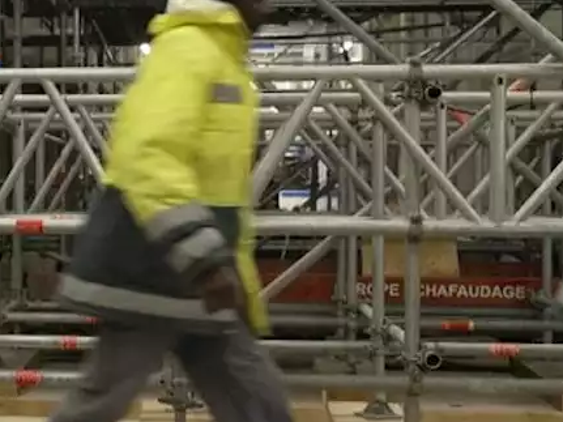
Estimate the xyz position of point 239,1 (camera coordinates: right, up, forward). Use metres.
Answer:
(-0.13, 0.62, 3.63)

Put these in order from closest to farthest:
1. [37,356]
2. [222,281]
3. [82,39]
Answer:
[222,281]
[37,356]
[82,39]

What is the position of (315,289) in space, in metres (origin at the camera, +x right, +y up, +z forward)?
(0.23, -0.56, 8.88)

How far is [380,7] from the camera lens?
10937 millimetres

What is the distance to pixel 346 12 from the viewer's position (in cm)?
1203

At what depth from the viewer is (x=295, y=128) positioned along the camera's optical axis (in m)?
4.63

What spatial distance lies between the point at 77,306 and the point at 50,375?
1463 millimetres

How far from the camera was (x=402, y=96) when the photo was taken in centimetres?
510

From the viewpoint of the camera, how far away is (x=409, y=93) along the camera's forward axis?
4849 mm

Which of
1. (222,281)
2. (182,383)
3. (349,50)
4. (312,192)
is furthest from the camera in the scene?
(349,50)

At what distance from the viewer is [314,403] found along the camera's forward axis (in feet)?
22.6

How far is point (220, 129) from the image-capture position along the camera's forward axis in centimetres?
350

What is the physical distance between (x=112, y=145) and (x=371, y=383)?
2213 mm

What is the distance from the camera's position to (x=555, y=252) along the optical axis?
9398 mm

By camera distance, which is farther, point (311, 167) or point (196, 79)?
point (311, 167)

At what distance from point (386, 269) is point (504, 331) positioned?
81.6 inches

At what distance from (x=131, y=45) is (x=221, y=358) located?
1050 centimetres

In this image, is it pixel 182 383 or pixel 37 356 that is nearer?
pixel 182 383

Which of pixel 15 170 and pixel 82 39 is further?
pixel 82 39

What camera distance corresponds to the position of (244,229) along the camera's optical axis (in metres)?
3.69

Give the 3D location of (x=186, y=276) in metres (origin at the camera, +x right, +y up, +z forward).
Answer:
(-0.26, -0.17, 3.25)

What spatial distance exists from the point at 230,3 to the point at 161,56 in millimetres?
301

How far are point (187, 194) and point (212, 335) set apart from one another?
594 millimetres
